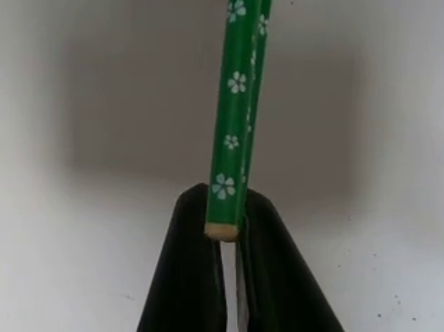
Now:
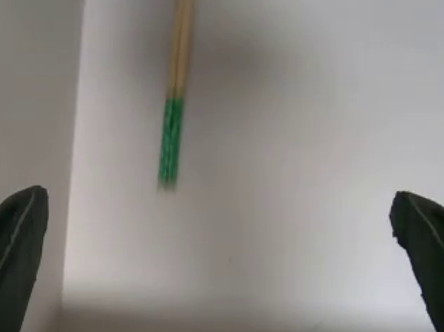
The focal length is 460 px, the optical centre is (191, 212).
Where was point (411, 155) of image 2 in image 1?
out of view
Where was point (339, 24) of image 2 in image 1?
out of view
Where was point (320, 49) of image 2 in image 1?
out of view
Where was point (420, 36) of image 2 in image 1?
out of view
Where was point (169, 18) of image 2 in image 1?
out of view
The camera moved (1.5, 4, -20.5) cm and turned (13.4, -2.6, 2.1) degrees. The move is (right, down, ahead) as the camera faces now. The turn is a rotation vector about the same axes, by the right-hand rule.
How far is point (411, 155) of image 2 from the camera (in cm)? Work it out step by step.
Same point in image 1: out of view, so can't triangulate
Depth by eye ~ 31.3 cm
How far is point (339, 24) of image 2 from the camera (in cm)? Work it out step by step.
Same point in image 1: out of view, so can't triangulate
Depth by eye ~ 31.8 cm
